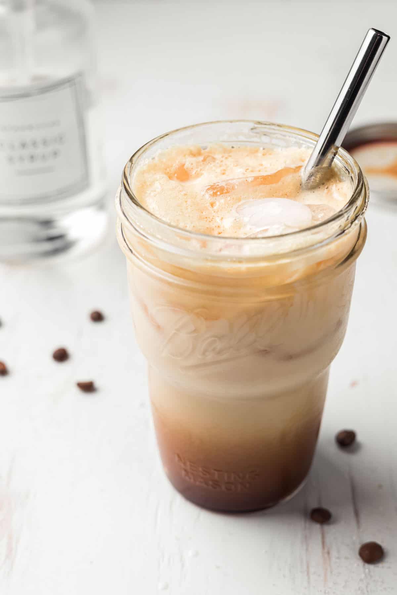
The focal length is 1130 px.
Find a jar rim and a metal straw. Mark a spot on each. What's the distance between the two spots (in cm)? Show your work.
Jar rim: pixel (251, 244), depth ≈ 39.5 cm
Metal straw: pixel (344, 108), depth ≈ 41.6 cm
Difference across the image ≈ 6.2 cm
Depth difference = 41.6 - 39.5 = 2.1 cm
Straight-line distance = √(difference across the image² + depth difference²) = √(6.2² + 2.1²) = 6.5 cm
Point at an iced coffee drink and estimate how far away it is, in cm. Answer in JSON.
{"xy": [239, 300], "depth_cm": 40.6}
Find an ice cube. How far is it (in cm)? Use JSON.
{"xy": [274, 213], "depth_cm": 41.6}
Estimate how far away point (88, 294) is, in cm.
61.9
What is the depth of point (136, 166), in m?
0.445
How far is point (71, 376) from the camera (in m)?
0.562
